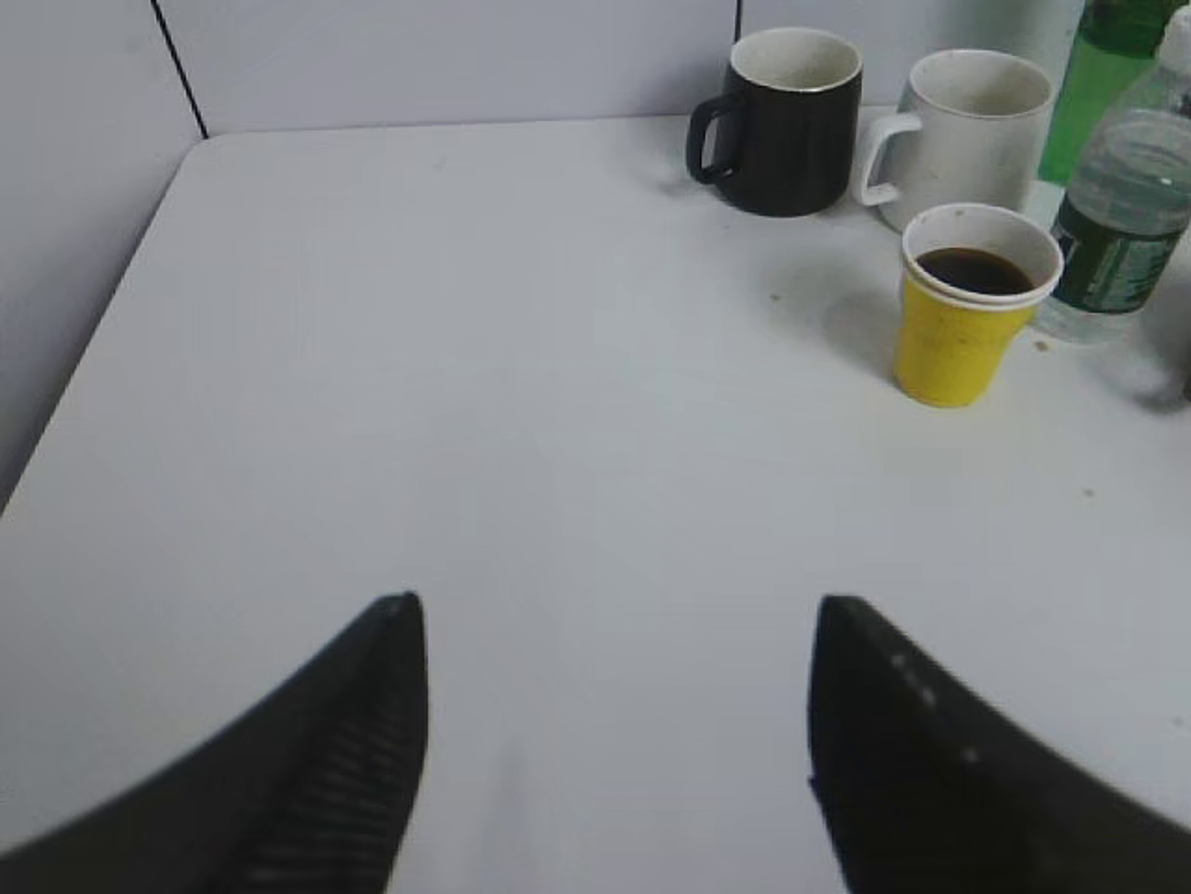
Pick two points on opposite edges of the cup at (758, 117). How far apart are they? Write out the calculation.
Physical size ≈ 9.8 cm
Opposite edges: (698, 108), (854, 132)
Apparent size = √((854 - 698)² + (132 - 108)²) = 158 px
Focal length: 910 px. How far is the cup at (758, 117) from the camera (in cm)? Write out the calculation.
Depth = focal length · physical size / apparent size = 910 · 9.8 / 158 = 56.4 cm
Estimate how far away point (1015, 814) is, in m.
0.072
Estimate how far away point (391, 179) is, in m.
0.632
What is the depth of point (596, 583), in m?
0.405
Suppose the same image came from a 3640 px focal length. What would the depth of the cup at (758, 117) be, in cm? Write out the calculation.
Depth = focal length · physical size / apparent size = 3640 · 9.8 / 158 = 225.8 cm
